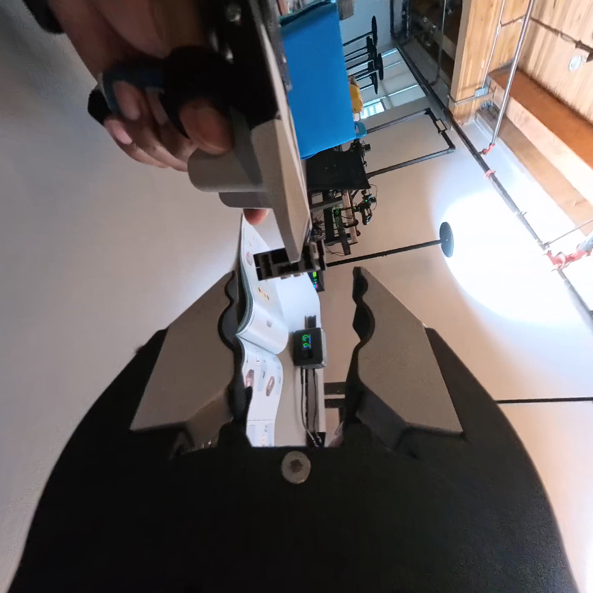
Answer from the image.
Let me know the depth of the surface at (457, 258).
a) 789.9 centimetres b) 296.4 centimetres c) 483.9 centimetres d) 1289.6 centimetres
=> b)
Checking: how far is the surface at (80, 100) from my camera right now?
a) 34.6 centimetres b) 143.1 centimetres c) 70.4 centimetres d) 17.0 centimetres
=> d)
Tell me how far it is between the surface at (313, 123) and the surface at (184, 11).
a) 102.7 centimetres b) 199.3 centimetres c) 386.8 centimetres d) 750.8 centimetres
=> a)
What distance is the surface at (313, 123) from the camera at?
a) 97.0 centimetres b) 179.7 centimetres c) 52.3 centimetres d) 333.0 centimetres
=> a)
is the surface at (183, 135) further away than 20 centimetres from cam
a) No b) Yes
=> a)
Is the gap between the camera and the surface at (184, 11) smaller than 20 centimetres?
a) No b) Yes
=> b)
